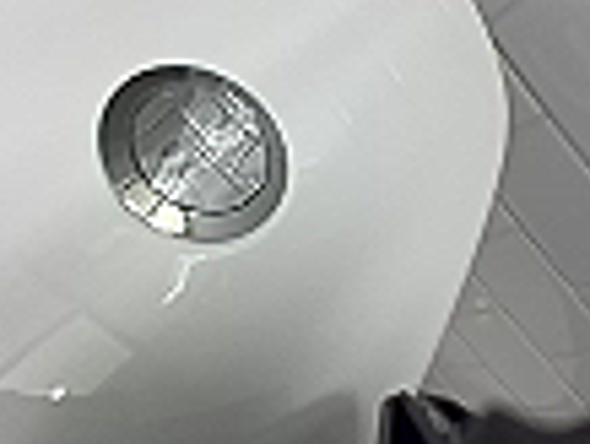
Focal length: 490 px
So how far away from us is the point at [495, 273] in this picture?
[A] 17.4 inches
[B] 10.9 inches
Answer: A
What is the distance between the camera and the point at [533, 278]?
[A] 8.7 inches
[B] 4.6 inches
[C] 31.2 inches
[D] 16.5 inches
Answer: D
closer to camera: the point at [565, 268] or the point at [549, 105]?
[A] the point at [565, 268]
[B] the point at [549, 105]
Answer: B
